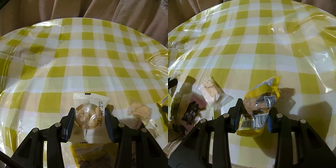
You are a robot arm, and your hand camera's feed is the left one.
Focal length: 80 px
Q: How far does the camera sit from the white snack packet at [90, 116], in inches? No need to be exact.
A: About 4 in
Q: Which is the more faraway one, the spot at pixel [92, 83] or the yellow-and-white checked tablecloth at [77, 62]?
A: The yellow-and-white checked tablecloth at [77, 62]
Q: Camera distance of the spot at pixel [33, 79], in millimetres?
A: About 219 mm
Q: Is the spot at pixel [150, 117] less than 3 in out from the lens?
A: No
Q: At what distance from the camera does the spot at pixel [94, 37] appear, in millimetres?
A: About 341 mm
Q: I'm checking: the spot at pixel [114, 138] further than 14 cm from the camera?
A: No
